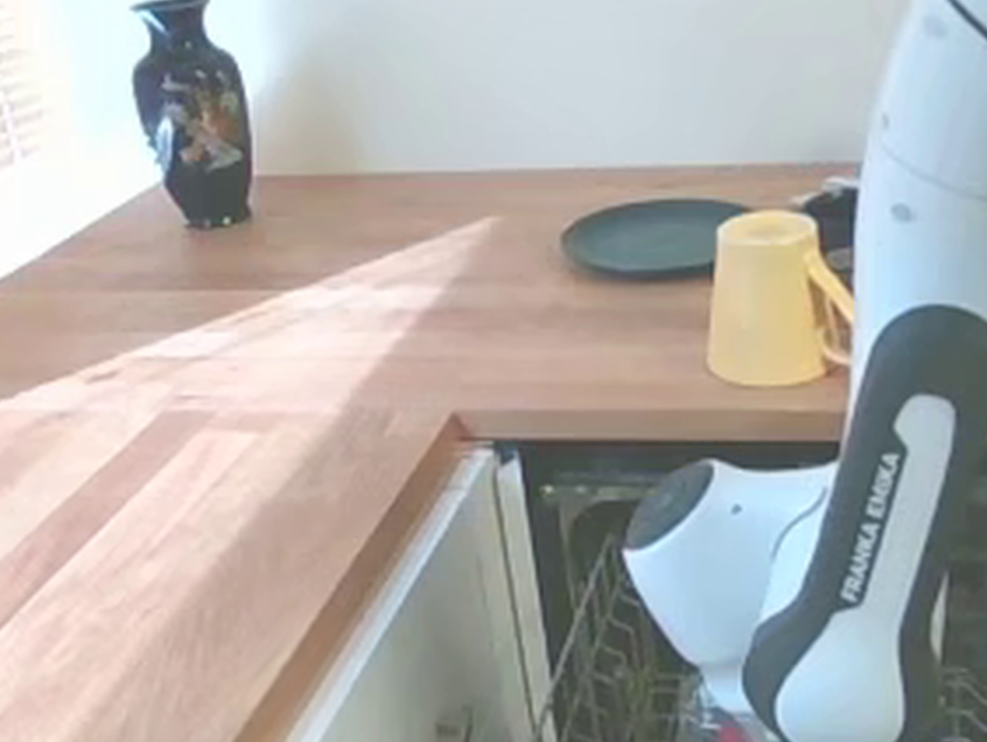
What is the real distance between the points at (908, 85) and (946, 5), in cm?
4.1
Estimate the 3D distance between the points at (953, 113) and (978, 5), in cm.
4.7
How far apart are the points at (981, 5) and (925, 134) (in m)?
0.061
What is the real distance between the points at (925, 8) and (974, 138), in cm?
6.6
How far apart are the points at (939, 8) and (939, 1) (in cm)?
0.3
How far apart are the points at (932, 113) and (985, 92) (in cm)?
2.7
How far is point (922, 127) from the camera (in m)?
0.616
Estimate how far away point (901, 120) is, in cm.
62.9
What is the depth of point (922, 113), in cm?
61.5
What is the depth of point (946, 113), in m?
0.604
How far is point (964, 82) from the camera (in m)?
0.596
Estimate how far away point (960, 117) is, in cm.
60.1
